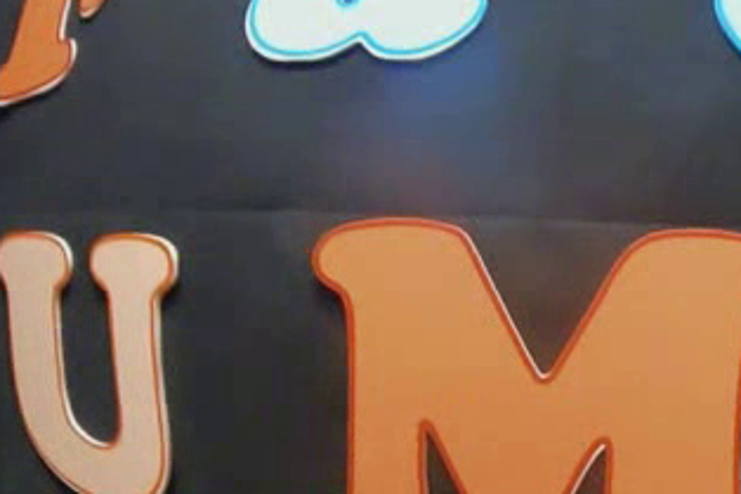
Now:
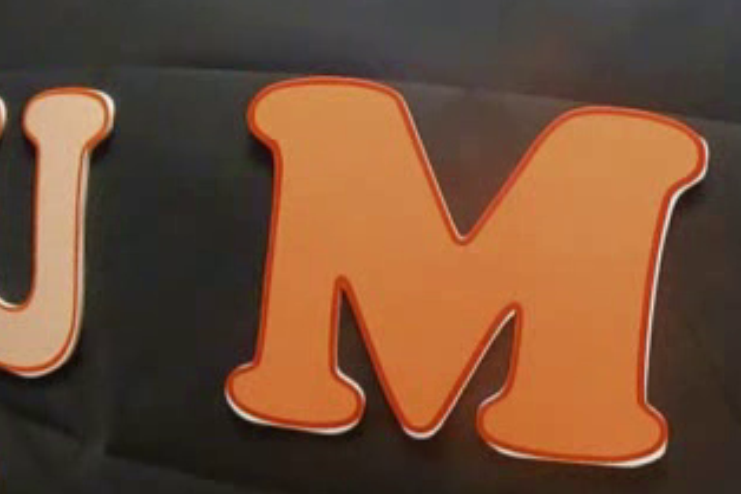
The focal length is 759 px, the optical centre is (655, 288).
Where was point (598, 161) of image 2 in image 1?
[677, 291]
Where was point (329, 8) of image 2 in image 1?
[382, 138]
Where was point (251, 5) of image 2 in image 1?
[302, 140]
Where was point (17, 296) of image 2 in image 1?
[105, 435]
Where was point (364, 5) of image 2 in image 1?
[418, 133]
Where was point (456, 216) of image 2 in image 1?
[535, 355]
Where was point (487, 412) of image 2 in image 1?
out of view
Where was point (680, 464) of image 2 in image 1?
out of view
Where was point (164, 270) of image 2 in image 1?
[247, 410]
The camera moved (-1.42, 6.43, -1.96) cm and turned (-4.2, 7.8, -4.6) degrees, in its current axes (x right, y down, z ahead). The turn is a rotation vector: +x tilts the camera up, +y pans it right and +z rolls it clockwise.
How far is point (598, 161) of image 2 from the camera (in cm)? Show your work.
Same point in image 1: (677, 291)
Lens distortion: too large to triangulate
Depth ≈ 57.9 cm
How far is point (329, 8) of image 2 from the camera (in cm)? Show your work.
Same point in image 1: (382, 138)
Lens distortion: too large to triangulate
Depth ≈ 54.8 cm
